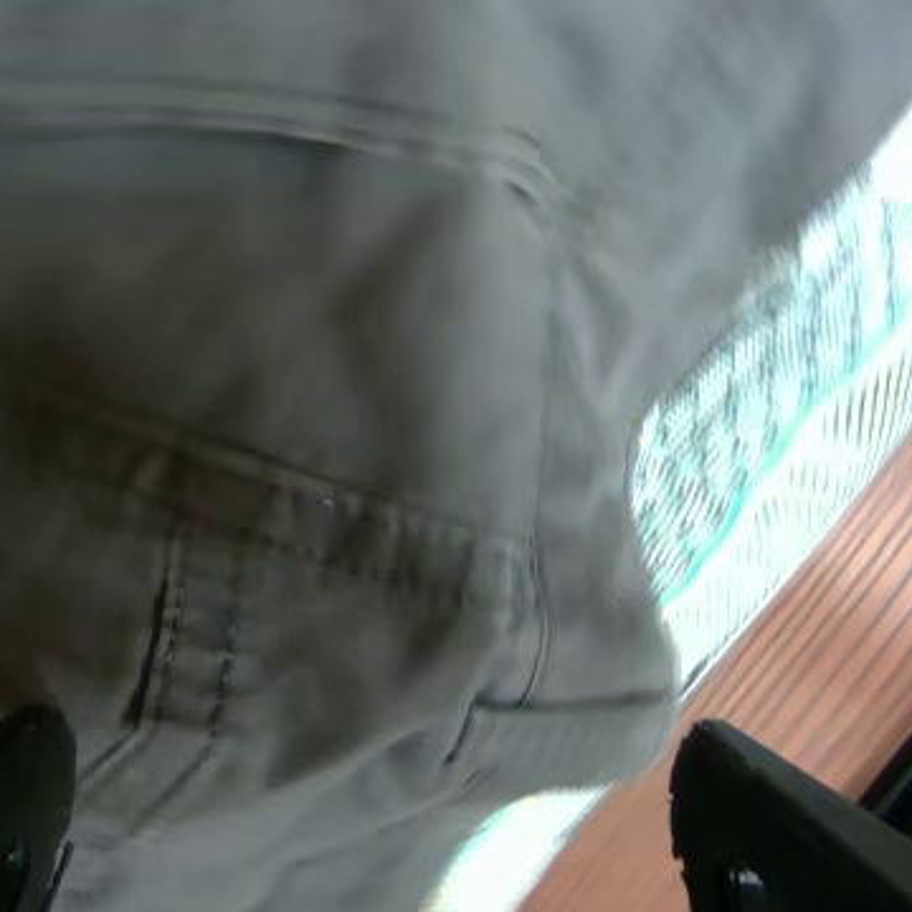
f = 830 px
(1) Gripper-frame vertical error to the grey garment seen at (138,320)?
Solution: up: 4.2 cm
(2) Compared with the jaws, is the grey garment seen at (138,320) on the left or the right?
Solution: left
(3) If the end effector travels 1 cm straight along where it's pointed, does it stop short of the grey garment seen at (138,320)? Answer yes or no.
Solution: yes
